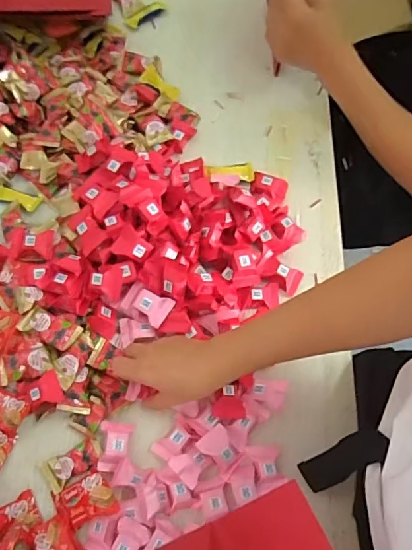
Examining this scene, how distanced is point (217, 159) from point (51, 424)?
410mm

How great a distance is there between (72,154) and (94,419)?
35.2cm

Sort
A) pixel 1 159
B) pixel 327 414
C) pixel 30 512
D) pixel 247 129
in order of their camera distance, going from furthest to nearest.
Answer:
pixel 247 129 → pixel 1 159 → pixel 327 414 → pixel 30 512

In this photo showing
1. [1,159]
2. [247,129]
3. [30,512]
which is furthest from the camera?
[247,129]

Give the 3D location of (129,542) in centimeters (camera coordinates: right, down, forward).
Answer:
(-7.4, 26.1, 41.1)

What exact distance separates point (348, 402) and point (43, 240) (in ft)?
1.298

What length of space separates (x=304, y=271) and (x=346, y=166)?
0.316m

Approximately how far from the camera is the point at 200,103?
69.0 cm

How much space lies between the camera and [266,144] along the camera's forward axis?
2.187ft

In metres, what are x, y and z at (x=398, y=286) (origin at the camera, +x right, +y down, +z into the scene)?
(0.132, 0.011, 0.339)

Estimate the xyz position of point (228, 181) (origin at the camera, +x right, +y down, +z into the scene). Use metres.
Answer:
(0.026, -0.118, 0.626)

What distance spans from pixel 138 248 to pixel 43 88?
0.295 metres

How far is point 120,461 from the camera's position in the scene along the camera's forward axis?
1.476 feet

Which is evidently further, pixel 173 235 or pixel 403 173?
pixel 403 173

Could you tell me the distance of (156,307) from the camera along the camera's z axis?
1.662 feet

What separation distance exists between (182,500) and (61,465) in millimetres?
131

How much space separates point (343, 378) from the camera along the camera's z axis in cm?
52.7

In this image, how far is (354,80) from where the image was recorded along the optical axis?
0.637 m

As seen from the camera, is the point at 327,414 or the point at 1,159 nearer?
the point at 327,414

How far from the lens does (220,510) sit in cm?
43.8

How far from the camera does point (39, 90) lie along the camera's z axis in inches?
25.12

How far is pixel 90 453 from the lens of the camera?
455mm

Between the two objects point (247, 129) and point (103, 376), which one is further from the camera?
point (247, 129)
